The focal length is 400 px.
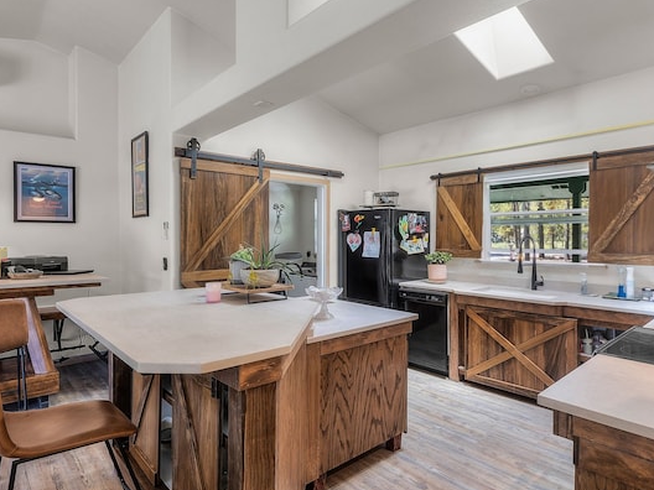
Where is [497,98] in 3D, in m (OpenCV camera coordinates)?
(1.73, -1.49, 3.92)

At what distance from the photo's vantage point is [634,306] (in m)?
2.79

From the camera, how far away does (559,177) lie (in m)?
3.75

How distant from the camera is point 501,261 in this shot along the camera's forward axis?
162 inches

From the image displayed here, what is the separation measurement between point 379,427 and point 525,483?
844 millimetres

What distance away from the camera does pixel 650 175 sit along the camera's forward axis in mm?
3045

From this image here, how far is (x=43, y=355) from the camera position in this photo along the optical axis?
137 inches

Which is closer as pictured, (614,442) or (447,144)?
(614,442)

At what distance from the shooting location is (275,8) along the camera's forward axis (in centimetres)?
229

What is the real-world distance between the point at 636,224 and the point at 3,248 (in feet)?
18.9

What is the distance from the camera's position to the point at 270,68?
7.71 feet

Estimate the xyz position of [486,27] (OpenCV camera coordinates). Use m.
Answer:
(1.42, -1.94, 3.44)

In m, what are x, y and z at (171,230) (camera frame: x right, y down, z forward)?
(-1.39, -0.13, 3.68)

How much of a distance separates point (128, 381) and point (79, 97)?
353 cm

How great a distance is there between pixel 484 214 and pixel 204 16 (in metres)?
3.33

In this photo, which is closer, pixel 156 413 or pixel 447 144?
pixel 156 413

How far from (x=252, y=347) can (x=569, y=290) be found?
3.29m

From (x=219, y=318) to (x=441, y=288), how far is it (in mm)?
2445

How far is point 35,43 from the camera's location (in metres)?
4.36

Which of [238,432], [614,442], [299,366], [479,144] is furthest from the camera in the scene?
[479,144]

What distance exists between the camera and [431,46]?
11.1ft

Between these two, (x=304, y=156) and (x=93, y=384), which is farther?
(x=304, y=156)

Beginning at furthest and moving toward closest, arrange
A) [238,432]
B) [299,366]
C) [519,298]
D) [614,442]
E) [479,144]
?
[479,144], [519,298], [299,366], [238,432], [614,442]
